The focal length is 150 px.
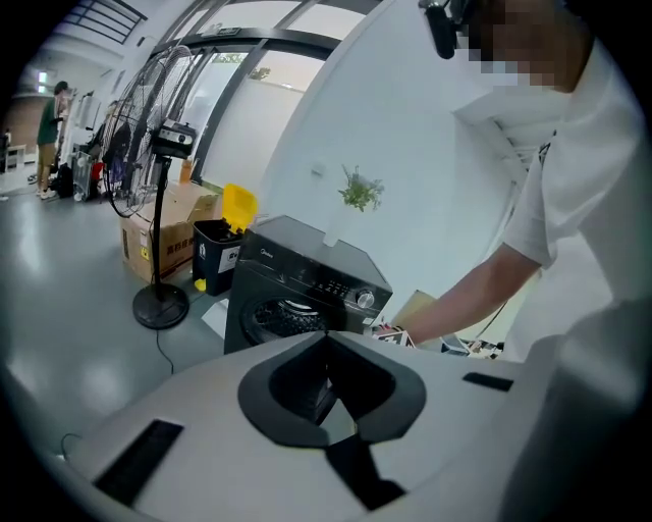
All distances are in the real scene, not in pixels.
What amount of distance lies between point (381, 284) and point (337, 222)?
33.6 centimetres

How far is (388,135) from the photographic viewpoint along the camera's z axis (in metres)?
0.955

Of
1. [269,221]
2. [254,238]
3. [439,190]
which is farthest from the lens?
[439,190]

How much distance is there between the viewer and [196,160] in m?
1.184

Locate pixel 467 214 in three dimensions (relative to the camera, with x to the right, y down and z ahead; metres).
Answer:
(1.343, -0.422, 1.134)

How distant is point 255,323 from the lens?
26.94 inches

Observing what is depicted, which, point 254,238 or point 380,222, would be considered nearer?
point 254,238

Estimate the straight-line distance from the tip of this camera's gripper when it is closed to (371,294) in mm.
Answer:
463

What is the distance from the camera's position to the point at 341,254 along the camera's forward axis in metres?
0.699

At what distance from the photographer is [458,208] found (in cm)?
111.8

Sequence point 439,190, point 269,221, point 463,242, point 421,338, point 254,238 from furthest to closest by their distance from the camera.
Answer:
point 463,242 > point 439,190 > point 269,221 > point 254,238 > point 421,338

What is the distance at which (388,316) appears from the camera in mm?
1536

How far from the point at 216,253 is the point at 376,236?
3.995 ft

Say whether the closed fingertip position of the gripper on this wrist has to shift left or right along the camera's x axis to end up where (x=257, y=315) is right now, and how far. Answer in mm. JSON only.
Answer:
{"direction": "left", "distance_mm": 347}

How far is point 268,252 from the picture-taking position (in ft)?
1.633

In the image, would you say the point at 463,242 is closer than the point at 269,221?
No

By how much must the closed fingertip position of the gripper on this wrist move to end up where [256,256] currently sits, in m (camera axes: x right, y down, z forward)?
(-0.250, -0.062, 0.396)

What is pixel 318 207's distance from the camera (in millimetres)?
1165

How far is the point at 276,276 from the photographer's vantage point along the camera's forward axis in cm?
52.3

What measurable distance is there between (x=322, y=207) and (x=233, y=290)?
2.856 feet

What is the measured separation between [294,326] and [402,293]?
1125 millimetres

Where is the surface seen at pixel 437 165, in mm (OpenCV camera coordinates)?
(930, -780, 1004)

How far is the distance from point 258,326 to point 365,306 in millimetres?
525

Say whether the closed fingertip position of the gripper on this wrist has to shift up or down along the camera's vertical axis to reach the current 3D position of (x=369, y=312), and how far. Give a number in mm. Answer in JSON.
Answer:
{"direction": "down", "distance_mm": 156}

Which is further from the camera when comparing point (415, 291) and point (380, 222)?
point (415, 291)

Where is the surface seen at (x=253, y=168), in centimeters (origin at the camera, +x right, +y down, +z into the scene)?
(-68.5, -84.8, 124.8)

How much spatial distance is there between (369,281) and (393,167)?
3.307 feet
